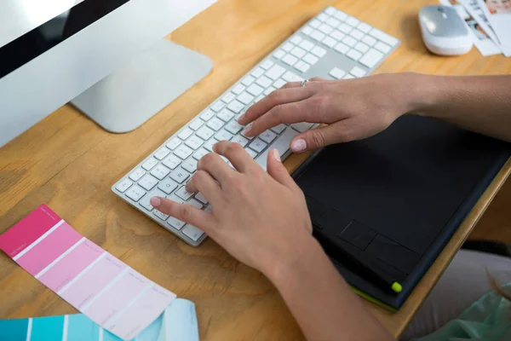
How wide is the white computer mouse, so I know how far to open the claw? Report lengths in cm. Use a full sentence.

In reality, the white computer mouse is 5.8 cm wide.

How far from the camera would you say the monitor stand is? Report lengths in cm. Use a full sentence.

The distance between the lens and the monitor stand is 98.4 cm.

